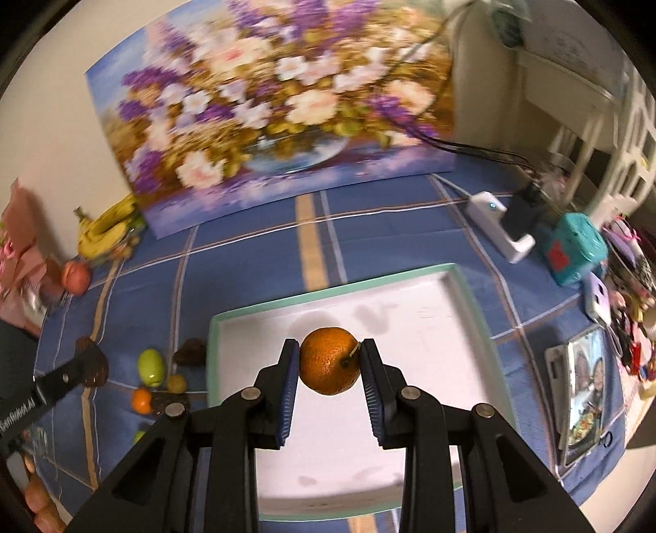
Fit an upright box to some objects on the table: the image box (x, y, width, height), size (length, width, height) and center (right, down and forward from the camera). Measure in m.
1. green fruit: [137, 349, 30, 38], [0.046, 0.034, 0.028], [-0.221, 0.127, 0.244] m

